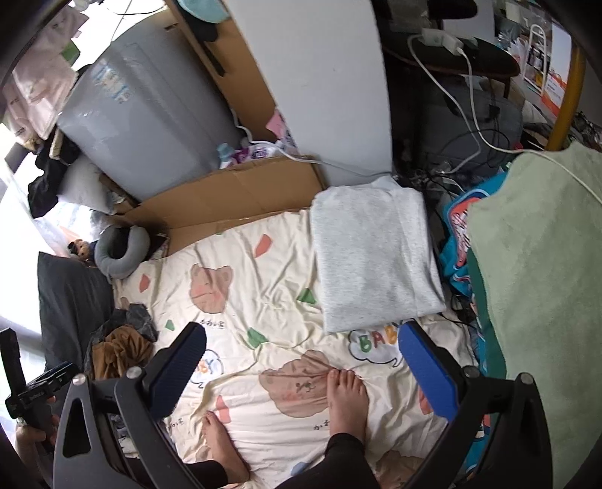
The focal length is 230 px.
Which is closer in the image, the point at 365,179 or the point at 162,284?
the point at 365,179

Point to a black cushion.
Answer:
(72, 301)

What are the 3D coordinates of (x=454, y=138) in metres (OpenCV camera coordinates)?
(0.501, -0.376, 0.573)

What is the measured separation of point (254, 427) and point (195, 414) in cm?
21.8

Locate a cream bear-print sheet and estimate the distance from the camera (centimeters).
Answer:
(245, 286), 69.5 centimeters

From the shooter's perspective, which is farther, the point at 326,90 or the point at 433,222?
the point at 433,222

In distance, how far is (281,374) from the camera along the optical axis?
54.4cm

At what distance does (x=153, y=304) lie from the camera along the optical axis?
2.555 ft

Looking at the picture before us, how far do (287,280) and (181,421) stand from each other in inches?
24.70

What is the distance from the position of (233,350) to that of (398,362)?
453 mm

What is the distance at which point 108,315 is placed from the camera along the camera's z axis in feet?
2.469

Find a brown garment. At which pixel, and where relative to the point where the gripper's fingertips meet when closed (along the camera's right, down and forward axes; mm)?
(119, 352), offset (-675, 328, 463)

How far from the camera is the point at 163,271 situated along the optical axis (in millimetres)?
840

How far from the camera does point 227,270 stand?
2.432 feet

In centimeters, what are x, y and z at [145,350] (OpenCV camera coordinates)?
(-60.3, 37.3, 68.5)

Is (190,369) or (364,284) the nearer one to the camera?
(190,369)

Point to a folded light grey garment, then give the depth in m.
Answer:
(373, 256), 0.511 m

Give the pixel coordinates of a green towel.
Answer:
(538,293)

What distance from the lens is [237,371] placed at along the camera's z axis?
0.584m

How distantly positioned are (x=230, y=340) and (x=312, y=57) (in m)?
0.741

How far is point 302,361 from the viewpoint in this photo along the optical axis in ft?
1.780

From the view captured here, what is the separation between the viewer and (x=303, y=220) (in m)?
0.710
